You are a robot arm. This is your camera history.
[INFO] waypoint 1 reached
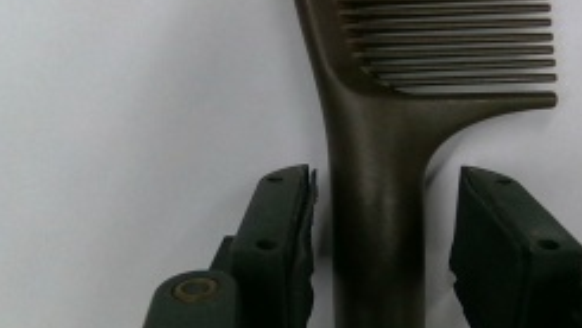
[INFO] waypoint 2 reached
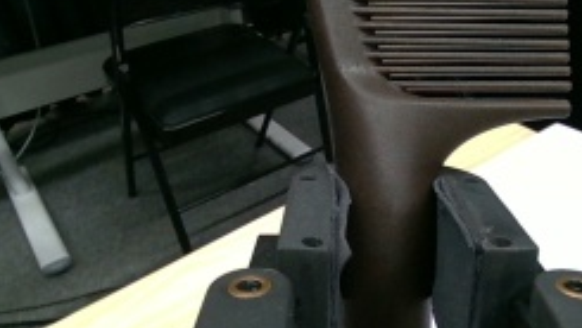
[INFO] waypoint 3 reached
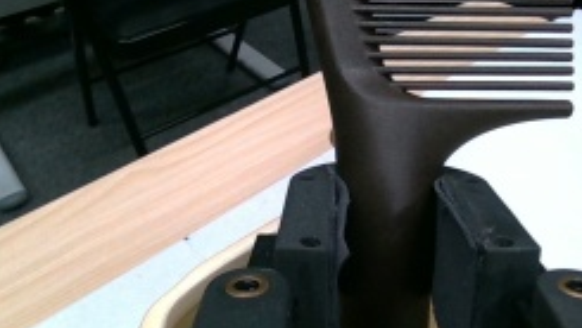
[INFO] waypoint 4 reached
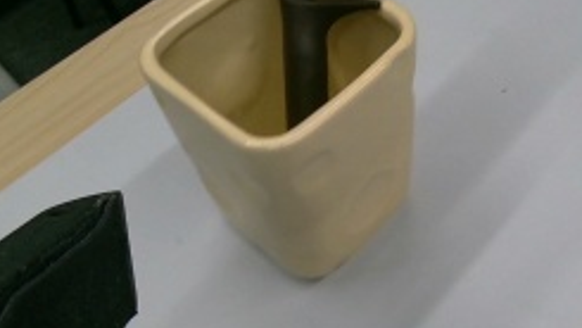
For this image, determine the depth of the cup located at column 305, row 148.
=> Its depth is about 0.167m.
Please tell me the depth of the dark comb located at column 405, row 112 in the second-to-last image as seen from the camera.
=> Roughly 0.098m from the viewpoint.
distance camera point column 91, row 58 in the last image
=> That's 0.413m.
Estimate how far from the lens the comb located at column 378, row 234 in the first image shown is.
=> Roughly 0.089m from the viewpoint.
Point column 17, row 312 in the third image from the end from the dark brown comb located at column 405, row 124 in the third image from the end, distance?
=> Around 1.323m.
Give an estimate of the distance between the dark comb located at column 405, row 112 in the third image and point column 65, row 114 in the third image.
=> They're about 1.492m apart.
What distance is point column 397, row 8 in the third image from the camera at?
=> Roughly 0.104m.
